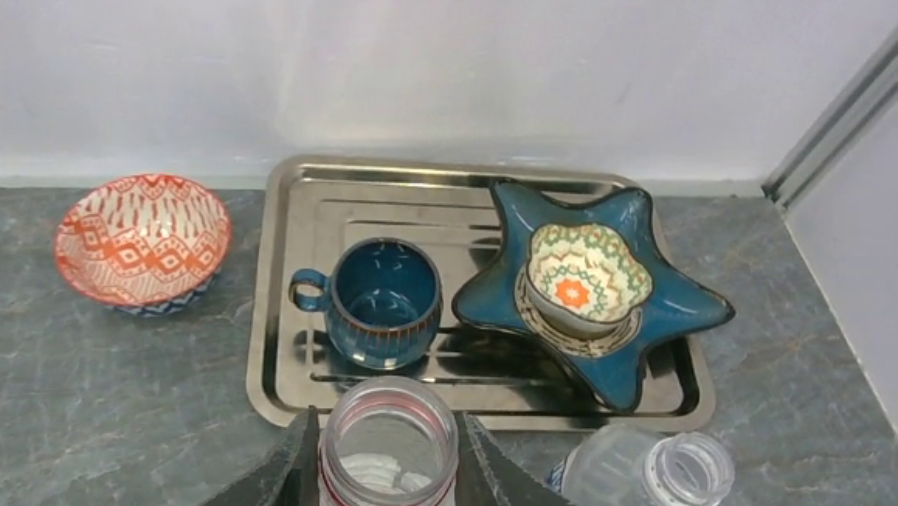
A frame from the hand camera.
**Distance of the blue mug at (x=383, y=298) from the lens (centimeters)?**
46.3 cm

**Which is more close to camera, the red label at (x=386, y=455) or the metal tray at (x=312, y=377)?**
the red label

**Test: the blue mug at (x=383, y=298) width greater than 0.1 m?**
no

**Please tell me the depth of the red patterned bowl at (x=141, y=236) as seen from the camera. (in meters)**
0.466 m

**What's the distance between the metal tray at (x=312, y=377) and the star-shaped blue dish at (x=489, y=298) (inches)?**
5.7 in

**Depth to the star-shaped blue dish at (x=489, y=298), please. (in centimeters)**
46.0 cm

